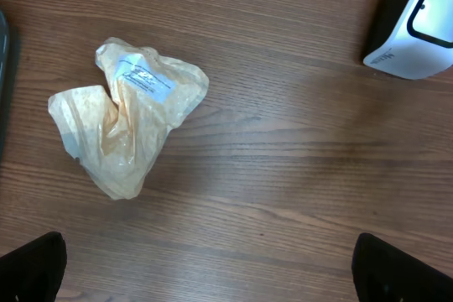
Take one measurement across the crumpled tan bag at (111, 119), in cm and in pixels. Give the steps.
Actual size ≈ 16.0 cm
Edge pixels: (81, 164), (157, 52)
Size in the image = √((157 - 81)² + (164 - 52)²) = 135 px
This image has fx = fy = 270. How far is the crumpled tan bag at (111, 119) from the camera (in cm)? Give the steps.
Distance from the camera = focal length × actual size / size in the image = 270 × 16.0 / 135 = 32.0 cm
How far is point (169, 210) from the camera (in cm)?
37.6
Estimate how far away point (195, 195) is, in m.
0.377
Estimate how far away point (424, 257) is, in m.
0.403
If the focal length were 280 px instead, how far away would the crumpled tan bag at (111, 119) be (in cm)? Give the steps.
Distance from the camera = focal length × actual size / size in the image = 280 × 16.0 / 135 = 33.2 cm
